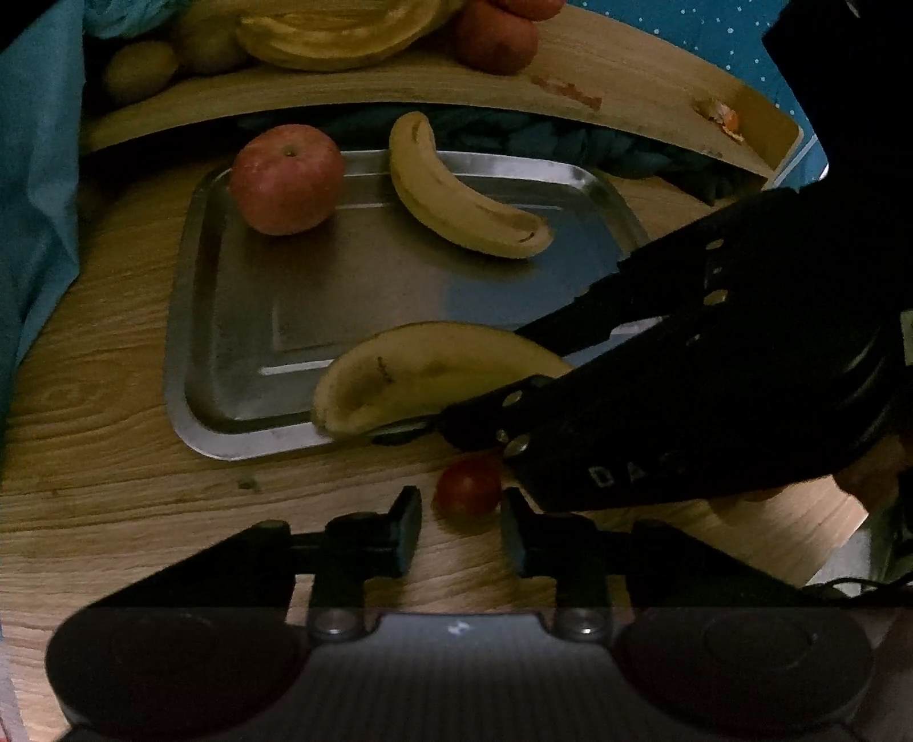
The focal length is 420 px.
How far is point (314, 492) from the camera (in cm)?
16.3
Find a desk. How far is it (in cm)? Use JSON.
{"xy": [103, 456], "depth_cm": 14.4}
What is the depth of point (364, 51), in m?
0.205
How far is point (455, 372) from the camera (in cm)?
14.8
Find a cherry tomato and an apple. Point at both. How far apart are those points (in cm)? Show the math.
Cherry tomato: pixel (469, 487), depth ≈ 15.6 cm
Apple: pixel (286, 177), depth ≈ 17.5 cm
Difference in the image plane ≈ 16.7 cm
Depth difference = 17.5 - 15.6 = 1.9 cm
Straight-line distance = √(difference in the image plane² + depth difference²) = √(16.7² + 1.9²) = 16.8 cm
